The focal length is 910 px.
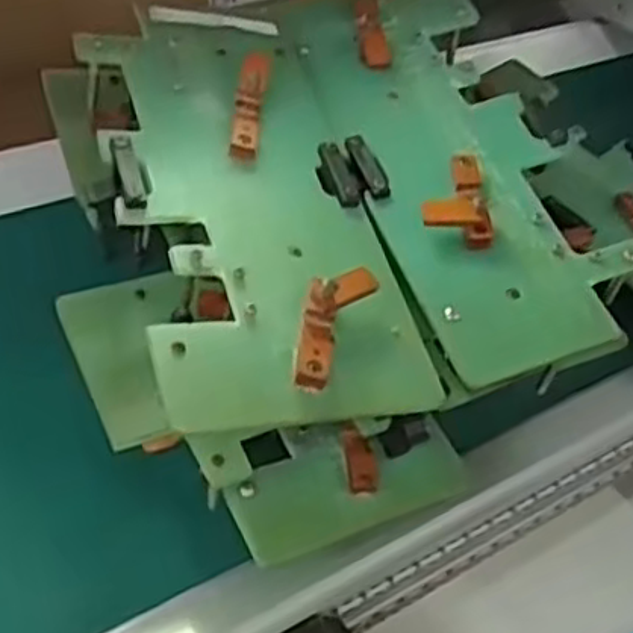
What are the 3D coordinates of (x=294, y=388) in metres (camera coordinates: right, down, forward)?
(-0.010, 0.032, 0.400)

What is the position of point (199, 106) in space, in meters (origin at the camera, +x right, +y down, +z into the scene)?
(-0.064, -0.114, 0.506)

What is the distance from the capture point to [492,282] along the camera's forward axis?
0.48 metres

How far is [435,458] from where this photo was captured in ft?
1.64

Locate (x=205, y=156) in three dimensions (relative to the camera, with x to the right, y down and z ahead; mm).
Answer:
(-59, -84, 486)

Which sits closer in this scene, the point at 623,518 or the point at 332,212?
the point at 332,212

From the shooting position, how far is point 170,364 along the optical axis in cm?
39.3

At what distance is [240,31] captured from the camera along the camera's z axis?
56.2 centimetres

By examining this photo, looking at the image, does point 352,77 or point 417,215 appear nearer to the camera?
point 417,215

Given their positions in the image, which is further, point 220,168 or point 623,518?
point 623,518

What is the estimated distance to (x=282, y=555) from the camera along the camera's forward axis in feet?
1.49

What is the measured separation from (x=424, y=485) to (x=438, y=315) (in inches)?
3.83

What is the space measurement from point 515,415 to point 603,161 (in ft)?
0.85

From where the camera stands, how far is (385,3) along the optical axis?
60.2 cm

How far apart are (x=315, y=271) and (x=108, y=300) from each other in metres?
0.12

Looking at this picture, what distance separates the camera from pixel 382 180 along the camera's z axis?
1.672 feet

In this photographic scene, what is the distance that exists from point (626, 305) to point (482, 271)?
0.20m

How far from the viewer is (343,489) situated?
0.48 metres

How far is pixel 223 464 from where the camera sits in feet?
1.43

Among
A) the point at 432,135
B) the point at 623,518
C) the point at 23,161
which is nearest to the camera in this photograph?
the point at 432,135

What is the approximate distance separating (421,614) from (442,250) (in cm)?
24.2

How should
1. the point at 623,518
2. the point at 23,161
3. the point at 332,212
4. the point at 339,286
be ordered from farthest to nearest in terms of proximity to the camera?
the point at 623,518 > the point at 23,161 > the point at 332,212 > the point at 339,286
